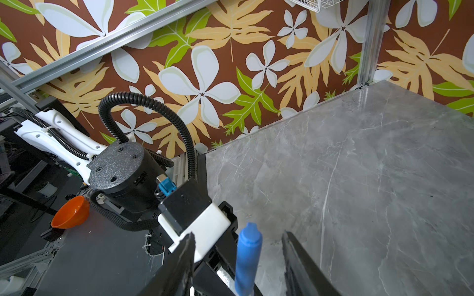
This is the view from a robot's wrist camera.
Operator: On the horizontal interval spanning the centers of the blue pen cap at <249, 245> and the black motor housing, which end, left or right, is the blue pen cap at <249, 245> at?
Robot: right
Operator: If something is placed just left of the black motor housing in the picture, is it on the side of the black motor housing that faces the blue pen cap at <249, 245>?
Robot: no
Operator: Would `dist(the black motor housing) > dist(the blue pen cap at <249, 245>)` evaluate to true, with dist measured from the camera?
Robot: yes
